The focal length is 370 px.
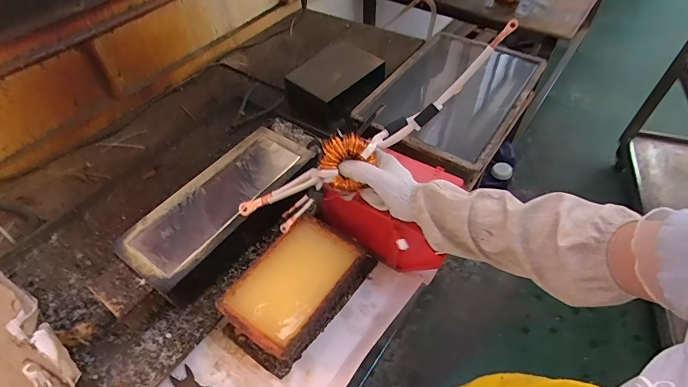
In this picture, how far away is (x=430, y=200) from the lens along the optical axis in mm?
487

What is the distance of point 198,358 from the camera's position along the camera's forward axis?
537mm

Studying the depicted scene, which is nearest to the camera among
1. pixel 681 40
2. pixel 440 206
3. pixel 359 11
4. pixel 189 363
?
pixel 440 206

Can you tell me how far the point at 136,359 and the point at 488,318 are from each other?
1.16 meters

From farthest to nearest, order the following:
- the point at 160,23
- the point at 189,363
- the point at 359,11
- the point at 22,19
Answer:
the point at 359,11, the point at 160,23, the point at 22,19, the point at 189,363

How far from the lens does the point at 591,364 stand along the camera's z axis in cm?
116.3

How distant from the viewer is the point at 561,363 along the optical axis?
1.18 m

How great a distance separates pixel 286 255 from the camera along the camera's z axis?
22.91 inches

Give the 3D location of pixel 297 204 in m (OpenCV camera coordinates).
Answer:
(-0.073, 0.018, 0.583)

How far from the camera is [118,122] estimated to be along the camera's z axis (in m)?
0.90

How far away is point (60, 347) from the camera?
51.0 centimetres

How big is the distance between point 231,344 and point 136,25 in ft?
2.62

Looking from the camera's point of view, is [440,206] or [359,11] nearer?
[440,206]

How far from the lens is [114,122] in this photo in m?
0.90

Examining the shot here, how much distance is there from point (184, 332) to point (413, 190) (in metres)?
0.40

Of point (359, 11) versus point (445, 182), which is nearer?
point (445, 182)

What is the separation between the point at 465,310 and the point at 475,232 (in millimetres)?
980

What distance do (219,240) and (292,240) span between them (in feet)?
0.36

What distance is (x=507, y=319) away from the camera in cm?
132.0

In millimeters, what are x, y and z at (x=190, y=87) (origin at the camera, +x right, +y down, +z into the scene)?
(-412, -285, 995)

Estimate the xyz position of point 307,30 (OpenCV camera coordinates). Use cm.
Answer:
(-11.8, -53.0, 120.4)

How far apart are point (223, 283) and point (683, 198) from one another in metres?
1.58

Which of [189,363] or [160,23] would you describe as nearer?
[189,363]
